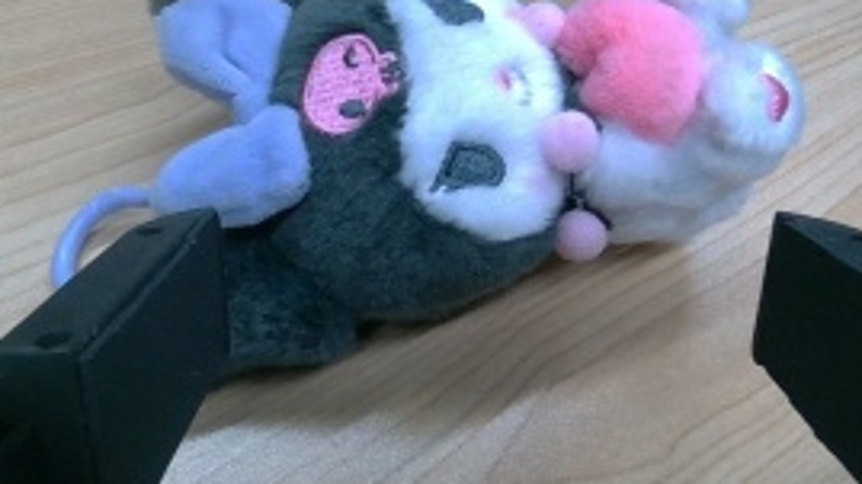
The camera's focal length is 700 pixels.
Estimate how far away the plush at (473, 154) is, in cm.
12.1
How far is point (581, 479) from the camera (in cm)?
12.6
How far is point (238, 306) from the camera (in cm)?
12.0
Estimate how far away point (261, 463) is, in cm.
12.6
